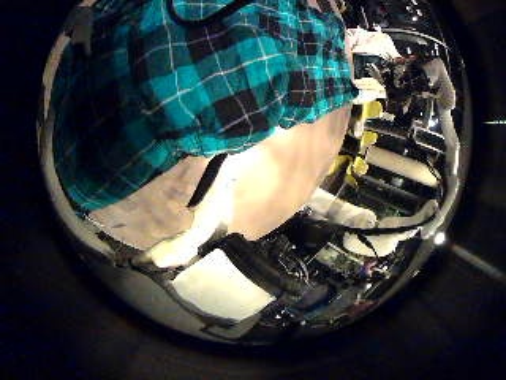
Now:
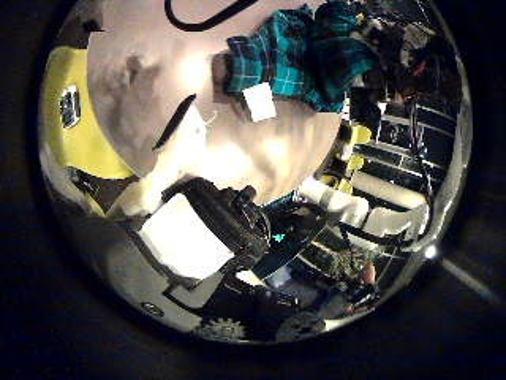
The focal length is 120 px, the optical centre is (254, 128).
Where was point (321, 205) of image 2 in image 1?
[327, 219]
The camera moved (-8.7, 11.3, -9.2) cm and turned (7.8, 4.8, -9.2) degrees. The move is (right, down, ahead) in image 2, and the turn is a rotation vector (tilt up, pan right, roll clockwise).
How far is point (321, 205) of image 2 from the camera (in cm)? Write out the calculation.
In image 1: (327, 219)
Lens distortion: too large to triangulate
Estimated depth ≈ 39.6 cm
